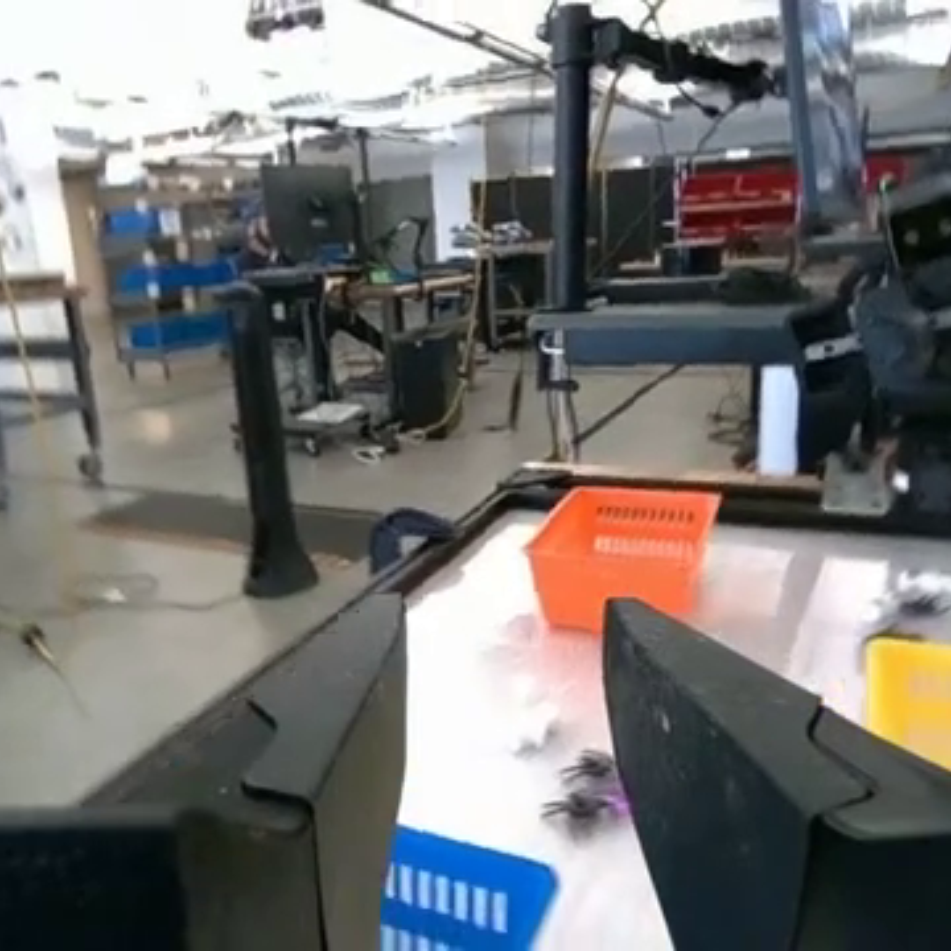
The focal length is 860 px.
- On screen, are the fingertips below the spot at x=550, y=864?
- no
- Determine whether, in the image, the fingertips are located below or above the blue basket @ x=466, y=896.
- above
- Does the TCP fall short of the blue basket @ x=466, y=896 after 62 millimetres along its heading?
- yes
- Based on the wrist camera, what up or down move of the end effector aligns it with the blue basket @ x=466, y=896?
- down by 173 millimetres
